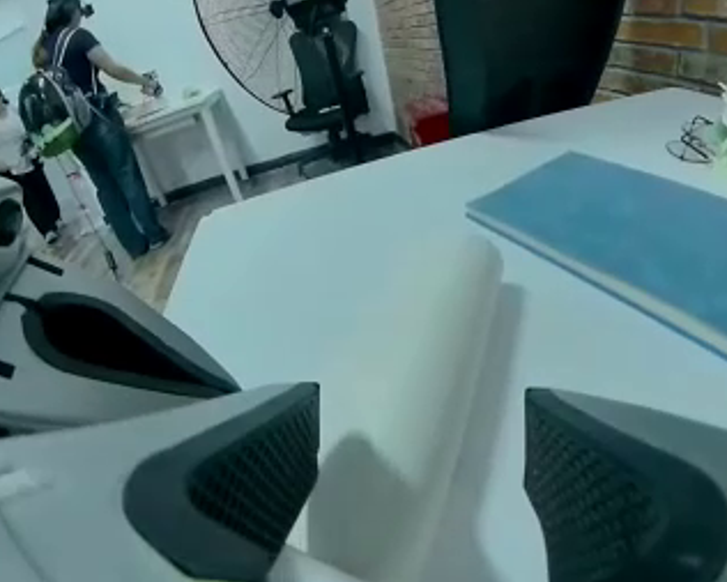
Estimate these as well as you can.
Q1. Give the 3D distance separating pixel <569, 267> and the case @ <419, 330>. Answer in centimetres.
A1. 11.6 centimetres or so.

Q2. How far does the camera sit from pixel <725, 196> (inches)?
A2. 7.4 inches or so.

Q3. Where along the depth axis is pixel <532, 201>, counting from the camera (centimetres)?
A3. Approximately 24.1 centimetres.

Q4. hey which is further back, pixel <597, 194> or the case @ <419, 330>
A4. The farther one is pixel <597, 194>.

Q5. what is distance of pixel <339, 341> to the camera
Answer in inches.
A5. Roughly 8.0 inches from the viewpoint.

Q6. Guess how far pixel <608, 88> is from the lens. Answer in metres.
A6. It's roughly 0.591 metres from the lens.

